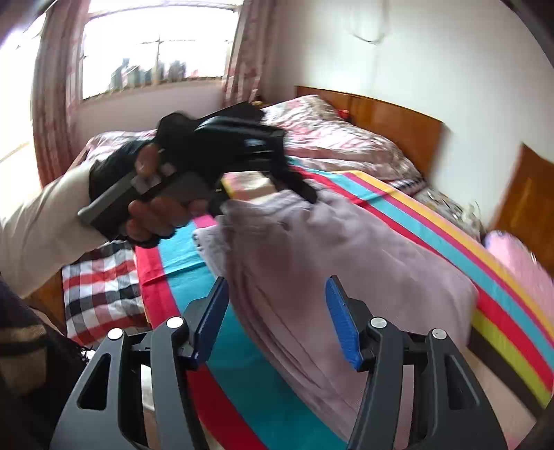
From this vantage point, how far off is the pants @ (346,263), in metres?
0.21 metres
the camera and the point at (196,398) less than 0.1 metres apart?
nope
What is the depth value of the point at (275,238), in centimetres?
23 centimetres
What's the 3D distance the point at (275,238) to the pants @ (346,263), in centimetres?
8 centimetres
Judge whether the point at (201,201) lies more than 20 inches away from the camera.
nope
